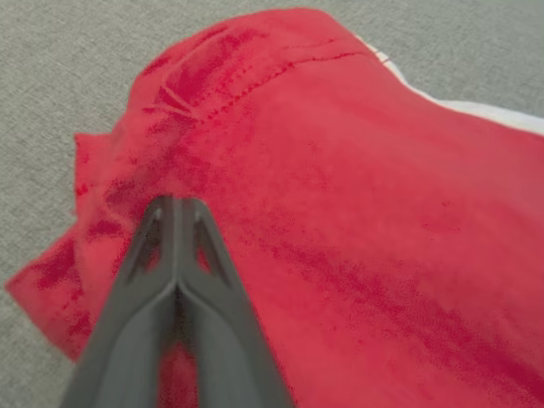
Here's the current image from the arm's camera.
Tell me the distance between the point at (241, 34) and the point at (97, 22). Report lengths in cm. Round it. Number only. 11
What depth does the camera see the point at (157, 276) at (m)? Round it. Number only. 0.08
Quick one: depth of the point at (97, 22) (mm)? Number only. 202
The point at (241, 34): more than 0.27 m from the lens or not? no
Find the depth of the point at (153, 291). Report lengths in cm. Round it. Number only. 8
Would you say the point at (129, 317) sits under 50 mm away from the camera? no
